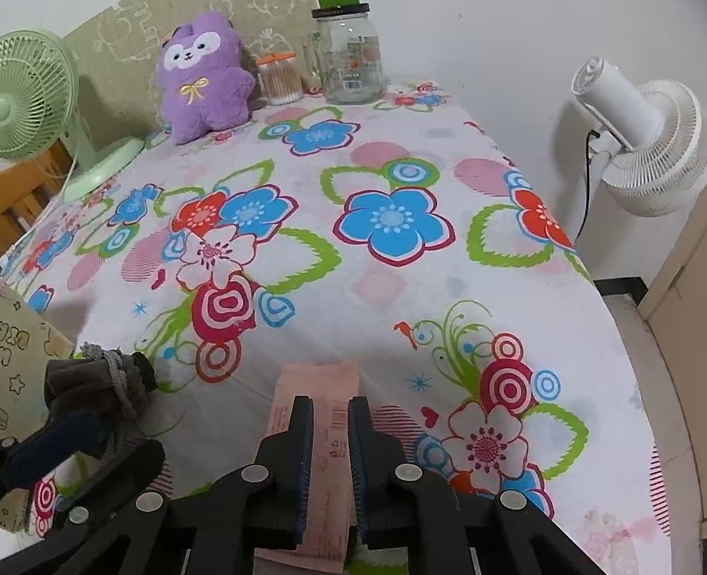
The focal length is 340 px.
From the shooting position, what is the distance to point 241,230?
0.246 metres

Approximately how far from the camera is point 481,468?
0.122 m

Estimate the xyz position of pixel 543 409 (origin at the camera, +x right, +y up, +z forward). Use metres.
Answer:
(0.091, -0.055, 0.135)

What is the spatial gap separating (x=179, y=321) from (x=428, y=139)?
0.277 m

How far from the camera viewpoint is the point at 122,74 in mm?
415

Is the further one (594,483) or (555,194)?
(555,194)

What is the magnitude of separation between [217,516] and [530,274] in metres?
0.199

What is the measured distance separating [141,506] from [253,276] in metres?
0.168

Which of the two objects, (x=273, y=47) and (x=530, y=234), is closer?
(x=530, y=234)

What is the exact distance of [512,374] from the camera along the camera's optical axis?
149mm

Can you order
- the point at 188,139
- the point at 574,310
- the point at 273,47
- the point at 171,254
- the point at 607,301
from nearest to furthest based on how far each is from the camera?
the point at 574,310, the point at 171,254, the point at 188,139, the point at 273,47, the point at 607,301

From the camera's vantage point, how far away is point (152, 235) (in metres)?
0.265

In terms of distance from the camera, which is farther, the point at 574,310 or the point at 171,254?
the point at 171,254

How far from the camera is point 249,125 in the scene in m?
0.406

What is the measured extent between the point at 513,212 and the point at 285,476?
0.229 m

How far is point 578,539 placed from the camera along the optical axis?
0.091 metres

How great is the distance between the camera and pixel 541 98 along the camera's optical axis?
0.513 meters

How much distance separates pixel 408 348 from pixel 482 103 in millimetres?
567

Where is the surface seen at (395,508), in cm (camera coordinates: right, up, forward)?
(1.1, -5.1, 6.7)

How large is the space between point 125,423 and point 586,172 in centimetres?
69.2

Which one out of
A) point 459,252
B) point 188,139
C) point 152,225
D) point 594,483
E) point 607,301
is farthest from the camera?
point 607,301

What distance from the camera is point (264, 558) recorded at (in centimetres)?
10.4

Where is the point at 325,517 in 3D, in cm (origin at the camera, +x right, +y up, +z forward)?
(-0.9, -8.8, 10.9)
